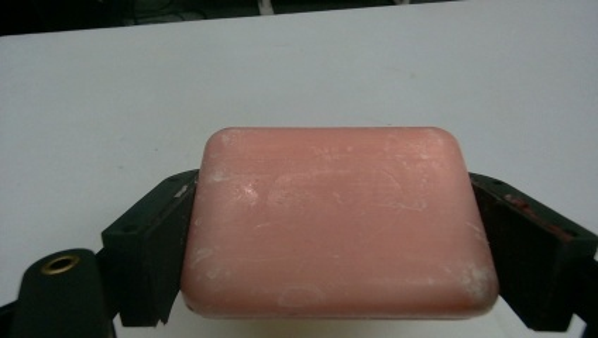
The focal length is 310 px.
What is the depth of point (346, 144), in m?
0.085
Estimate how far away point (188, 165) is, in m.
0.223
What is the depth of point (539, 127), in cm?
26.6
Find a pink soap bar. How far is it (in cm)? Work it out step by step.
Location: (337, 234)
Edge pixels: (192, 223), (481, 223)
Apparent size = 481 − 192 = 289 px
Real size ≈ 7.2 cm
Depth = focal length × real size / apparent size = 310 × 7.2 / 289 = 7.7 cm
